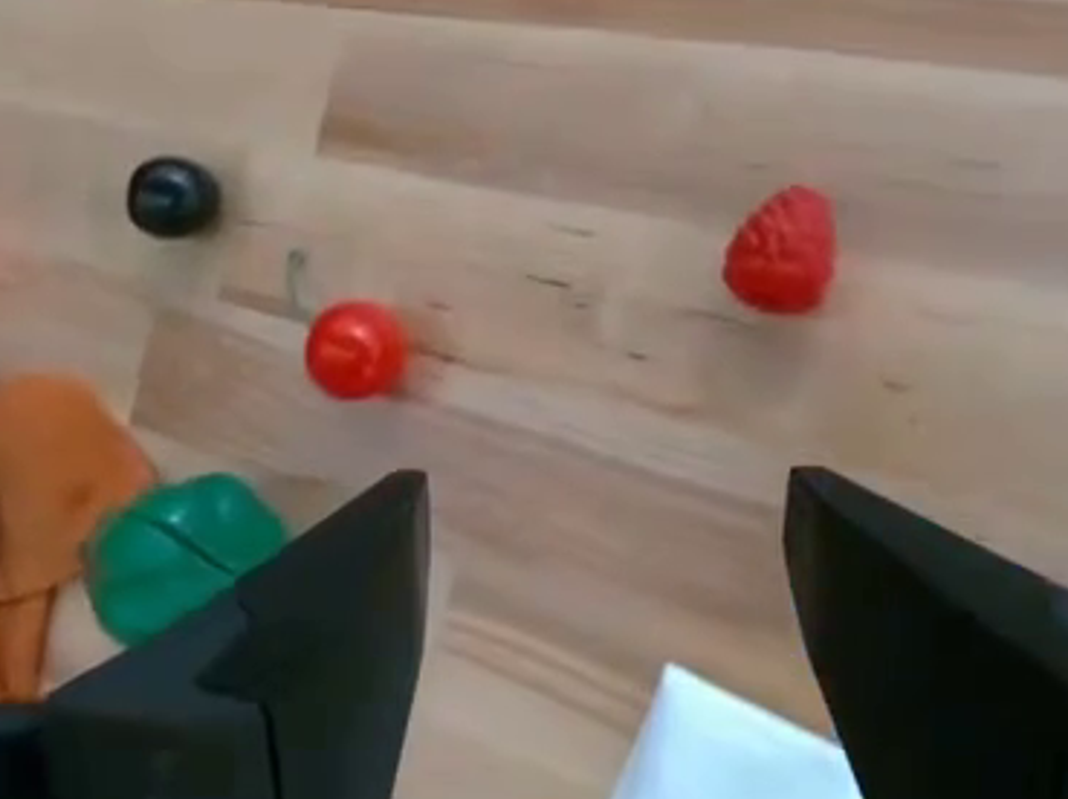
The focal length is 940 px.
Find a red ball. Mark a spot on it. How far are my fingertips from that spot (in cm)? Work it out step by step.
Where the fingertips would meet: pixel (621, 506), depth ≈ 10.9 cm
Red ball: pixel (354, 340), depth ≈ 23.5 cm
Ahead = object depth - fingertip depth = 23.5 - 10.9 = 12.6 cm
Right of the fingertips ≈ -5.5 cm
Down from the fingertips ≈ -2.0 cm
Straight-line distance = √(ahead² + right² + down²) = √(12.6² + (-5.5)² + (-2.0)²) = 13.9 cm
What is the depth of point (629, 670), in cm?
21.9
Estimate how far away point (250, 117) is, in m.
0.28
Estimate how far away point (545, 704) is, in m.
0.23
